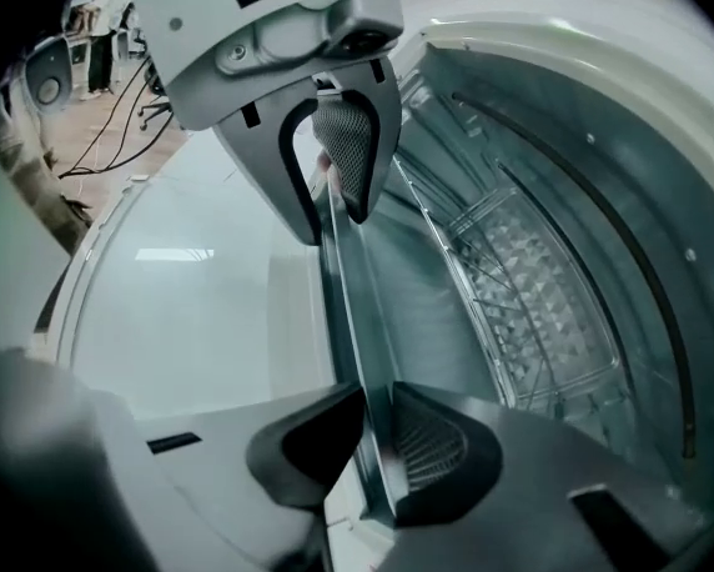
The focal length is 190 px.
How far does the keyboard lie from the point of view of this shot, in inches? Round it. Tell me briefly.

I can't see the keyboard here.

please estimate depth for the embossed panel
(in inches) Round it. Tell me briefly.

The depth is 8 in.

